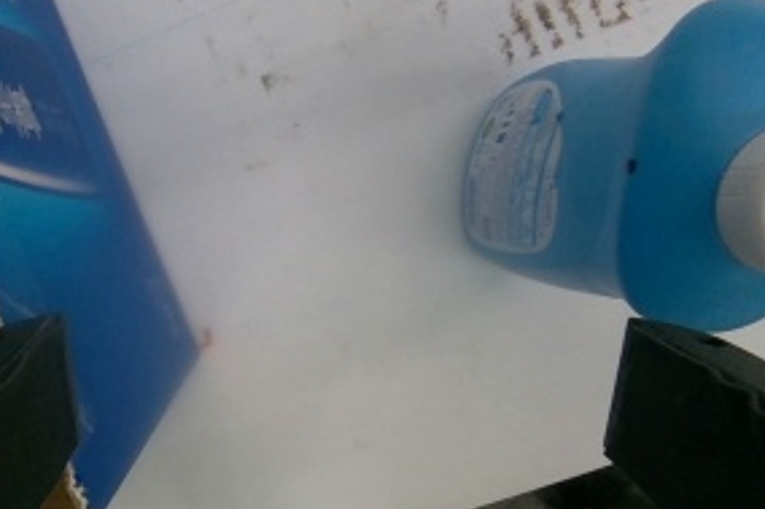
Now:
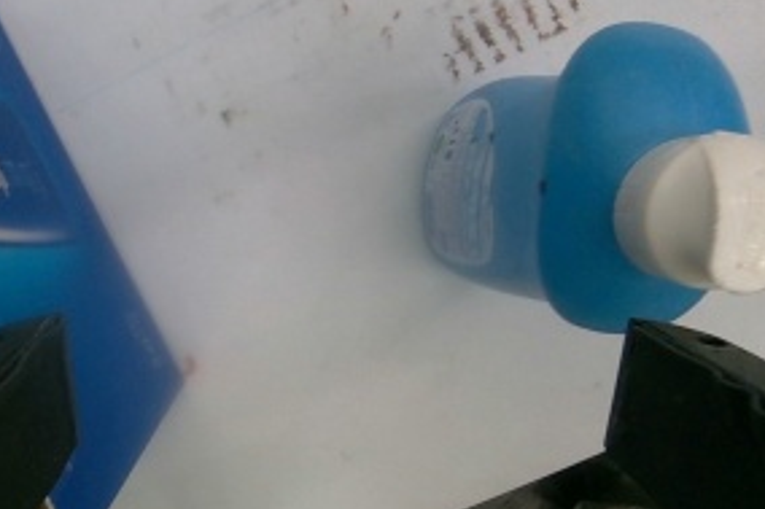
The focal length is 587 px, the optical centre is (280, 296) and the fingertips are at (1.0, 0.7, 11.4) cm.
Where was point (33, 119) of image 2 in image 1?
[66, 65]
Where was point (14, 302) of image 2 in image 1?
[41, 249]
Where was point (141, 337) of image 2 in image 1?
[160, 304]
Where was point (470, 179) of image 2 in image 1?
[527, 162]
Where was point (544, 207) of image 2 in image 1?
[631, 189]
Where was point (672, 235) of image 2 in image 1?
out of view
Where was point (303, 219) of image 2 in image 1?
[336, 195]
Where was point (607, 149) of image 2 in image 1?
[713, 128]
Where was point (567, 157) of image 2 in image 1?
[663, 135]
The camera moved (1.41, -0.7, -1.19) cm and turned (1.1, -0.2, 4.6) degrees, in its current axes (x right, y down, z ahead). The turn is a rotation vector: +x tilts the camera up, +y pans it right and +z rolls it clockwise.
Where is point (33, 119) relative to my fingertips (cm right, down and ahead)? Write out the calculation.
In image 1: (66, 65)
Lens distortion: small
Corrected for the turn = (66, 65) rotated by (-1.1, 0.2, -4.6) degrees = (53, 96)
Shift in y = 96 − 119 = -23 px
Pixels from centre = 96 − 296 = -200 px
Depth = (focal length × move down − pixels from centre × move ahead) ÷ shift = (587 × (-0.7) − (-200) × (-1.19)) ÷ (-23) = (-410.9 − 238) ÷ (-23) = -648.9 ÷ (-23) = 28.2 cm
Right of the camera ≈ -12.0 cm
Down from the camera ≈ -8.6 cm
Offset = (right, down, depth) − fingertips = (-12.0, -8.6, 28.2) − (1.0, 0.7, 11.4) = (-13.0, -9.3, 16.8) cm
Between the fingers? no
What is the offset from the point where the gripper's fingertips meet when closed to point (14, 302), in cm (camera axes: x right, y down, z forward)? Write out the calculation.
In image 1: (41, 249)
Lens distortion: small
Corrected for the turn = (41, 249) rotated by (-1.1, 0.2, -4.6) degrees = (41, 280)
Shift in x = 41 − 14 = 27 px
Pixels from centre = 41 − 280 = -239 px
Depth = (focal length × move right − pixels from centre × move ahead) ÷ shift = (587 × 1.41 − (-239) × (-1.19)) ÷ 27 = (827.67 − 284.41) ÷ 27 = 543.26 ÷ 27 = 20.1 cm
Right of the camera = (x − centre x) × depth ÷ focal length = (14 − 280) × 20.1 ÷ 587 = -9.1 cm
Down from the camera = (y − centre y) × depth ÷ focal length = (302 − 296) × 20.1 ÷ 587 = 0.2 cm
Offset = (right, down, depth) − fingertips = (-9.1, 0.2, 20.1) − (1.0, 0.7, 11.4) = (-10.1, -0.5, 8.7) cm
Between the fingers? no
